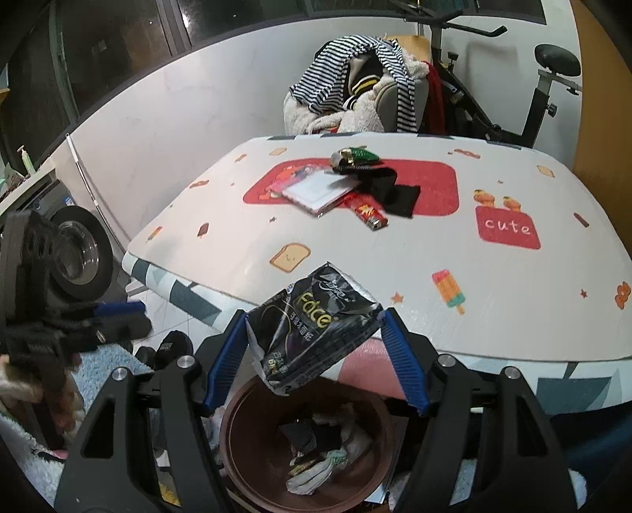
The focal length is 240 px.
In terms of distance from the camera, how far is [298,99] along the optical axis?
916 mm

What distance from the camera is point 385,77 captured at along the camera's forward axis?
0.653m

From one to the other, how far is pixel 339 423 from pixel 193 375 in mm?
450

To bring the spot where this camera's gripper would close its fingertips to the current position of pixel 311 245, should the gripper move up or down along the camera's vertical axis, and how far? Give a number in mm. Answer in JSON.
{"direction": "up", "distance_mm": 46}

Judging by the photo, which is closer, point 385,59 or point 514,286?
point 514,286

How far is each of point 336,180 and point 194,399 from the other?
0.381 meters

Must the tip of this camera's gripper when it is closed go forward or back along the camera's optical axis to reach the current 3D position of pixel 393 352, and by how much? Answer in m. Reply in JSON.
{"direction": "back", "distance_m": 0.029}

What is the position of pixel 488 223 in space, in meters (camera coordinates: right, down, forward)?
(0.226, -0.039, 0.259)

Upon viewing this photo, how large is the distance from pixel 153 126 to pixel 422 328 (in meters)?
1.316

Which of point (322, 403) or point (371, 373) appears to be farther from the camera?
point (322, 403)

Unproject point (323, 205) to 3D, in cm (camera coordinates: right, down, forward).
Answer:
(1.1, -6.9, 35.1)

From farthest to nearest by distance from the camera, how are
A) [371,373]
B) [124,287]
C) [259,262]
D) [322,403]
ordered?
[124,287] > [322,403] > [259,262] > [371,373]

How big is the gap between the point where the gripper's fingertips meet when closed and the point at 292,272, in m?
0.154

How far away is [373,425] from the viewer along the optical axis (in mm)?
358

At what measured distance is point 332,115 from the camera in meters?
0.863

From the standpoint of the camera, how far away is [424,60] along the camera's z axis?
671mm

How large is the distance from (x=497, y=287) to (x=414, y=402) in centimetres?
19.7

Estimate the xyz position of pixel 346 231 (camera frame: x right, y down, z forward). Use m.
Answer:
(0.038, -0.027, 0.310)

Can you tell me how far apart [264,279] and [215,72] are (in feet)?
3.735

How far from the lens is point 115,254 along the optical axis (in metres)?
1.061

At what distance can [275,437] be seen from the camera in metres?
0.403

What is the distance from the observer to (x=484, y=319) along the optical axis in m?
0.179

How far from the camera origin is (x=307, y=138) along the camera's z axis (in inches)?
25.87

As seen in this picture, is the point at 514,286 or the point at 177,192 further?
the point at 177,192

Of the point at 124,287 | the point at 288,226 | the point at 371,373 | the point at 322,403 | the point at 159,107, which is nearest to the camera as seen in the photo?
the point at 371,373

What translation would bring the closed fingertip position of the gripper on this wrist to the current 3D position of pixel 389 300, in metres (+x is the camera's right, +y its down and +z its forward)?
(0.070, 0.009, 0.095)

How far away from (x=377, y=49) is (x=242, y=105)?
2.291 ft
